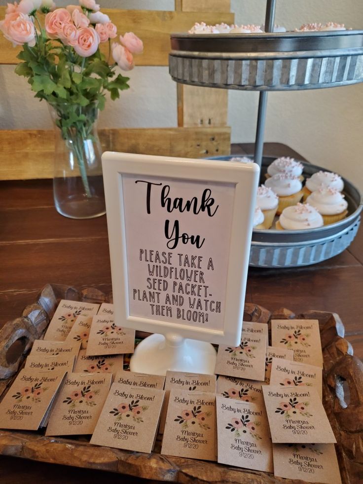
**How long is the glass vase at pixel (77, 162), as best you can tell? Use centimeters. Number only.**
18.5

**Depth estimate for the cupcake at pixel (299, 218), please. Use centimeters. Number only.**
75.7

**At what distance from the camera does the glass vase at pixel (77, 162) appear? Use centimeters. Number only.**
86.8

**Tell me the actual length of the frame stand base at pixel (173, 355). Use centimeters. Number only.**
8.3

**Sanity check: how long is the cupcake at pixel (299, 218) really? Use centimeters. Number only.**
6.4

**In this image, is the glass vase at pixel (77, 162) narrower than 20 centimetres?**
yes

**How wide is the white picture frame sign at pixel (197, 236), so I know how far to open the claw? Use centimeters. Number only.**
12.3

